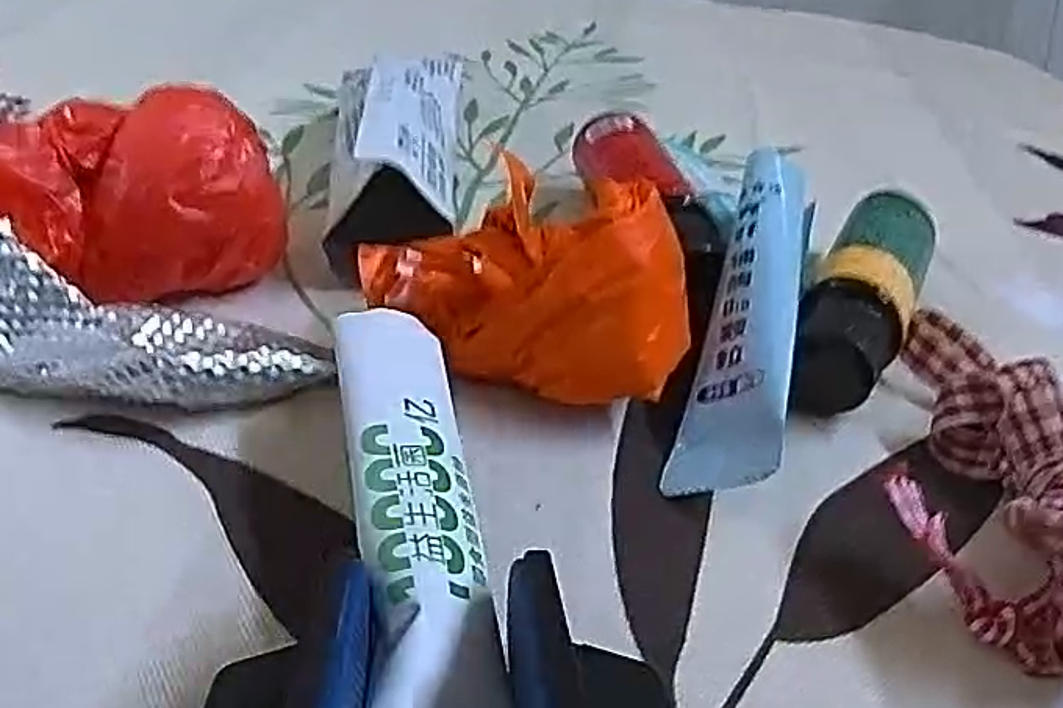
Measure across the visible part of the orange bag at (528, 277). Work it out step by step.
Real size ≈ 5.9 cm
Edges: (371, 245), (686, 310)
Apparent size = √((686 - 371)² + (310 - 245)²) = 322 px
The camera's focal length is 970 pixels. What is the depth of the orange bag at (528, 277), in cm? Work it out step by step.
Distance = focal length · real size / apparent size = 970 · 5.9 / 322 = 17.8 cm
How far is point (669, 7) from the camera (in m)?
0.45
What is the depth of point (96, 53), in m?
0.38
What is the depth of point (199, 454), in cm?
16.8
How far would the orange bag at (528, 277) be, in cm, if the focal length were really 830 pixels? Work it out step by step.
Distance = focal length · real size / apparent size = 830 · 5.9 / 322 = 15.2 cm
